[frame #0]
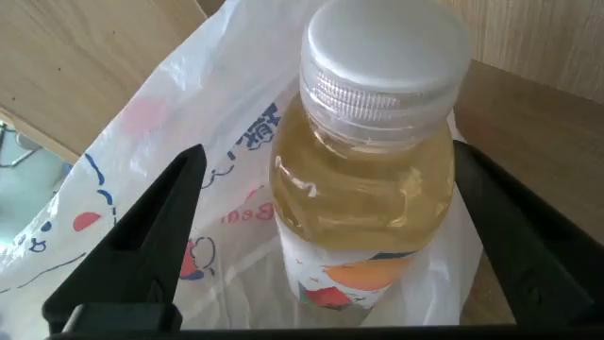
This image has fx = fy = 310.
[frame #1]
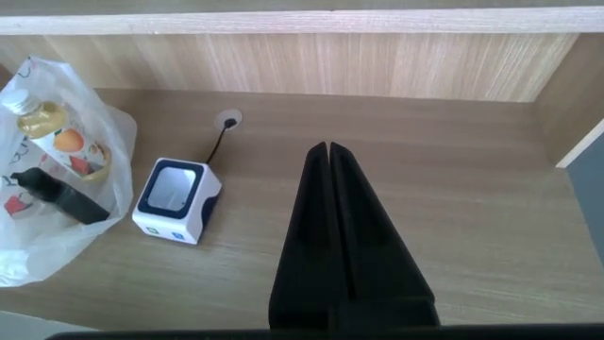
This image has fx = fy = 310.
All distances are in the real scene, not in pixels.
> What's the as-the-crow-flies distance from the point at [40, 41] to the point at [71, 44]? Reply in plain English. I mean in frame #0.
The point at [40, 41] and the point at [71, 44] sit about 1.1 inches from each other.
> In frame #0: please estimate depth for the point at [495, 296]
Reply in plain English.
Judging by eye, the point at [495, 296] is 6.4 inches from the camera.
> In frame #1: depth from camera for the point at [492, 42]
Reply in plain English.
The camera is separated from the point at [492, 42] by 17.7 inches.
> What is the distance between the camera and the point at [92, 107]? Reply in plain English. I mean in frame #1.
Judging by eye, the point at [92, 107] is 21.5 inches from the camera.
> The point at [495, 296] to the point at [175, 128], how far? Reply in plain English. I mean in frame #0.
Between the point at [495, 296] and the point at [175, 128], the distance is 7.4 inches.
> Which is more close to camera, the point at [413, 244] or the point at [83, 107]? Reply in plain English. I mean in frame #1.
When the point at [413, 244] and the point at [83, 107] are compared by distance to the camera, the closer is the point at [413, 244].
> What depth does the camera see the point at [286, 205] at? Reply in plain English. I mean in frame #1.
The distance between the camera and the point at [286, 205] comes out to 18.6 inches.
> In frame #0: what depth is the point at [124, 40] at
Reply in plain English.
The image puts the point at [124, 40] at a depth of 14.8 inches.
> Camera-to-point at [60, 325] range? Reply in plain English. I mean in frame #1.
Looking through the camera, the point at [60, 325] is about 15.8 inches away.
